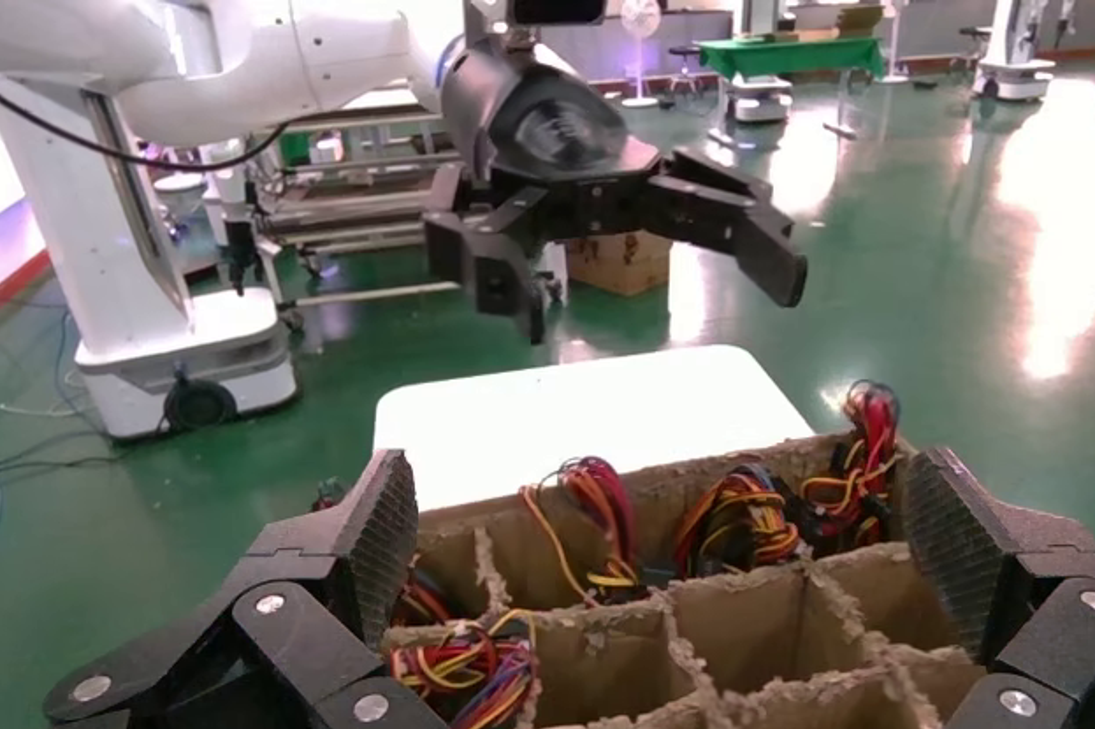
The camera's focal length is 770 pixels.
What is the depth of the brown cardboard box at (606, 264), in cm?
307.2
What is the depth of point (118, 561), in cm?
189.6
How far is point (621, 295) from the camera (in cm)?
302.8
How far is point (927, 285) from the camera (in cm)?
302.5
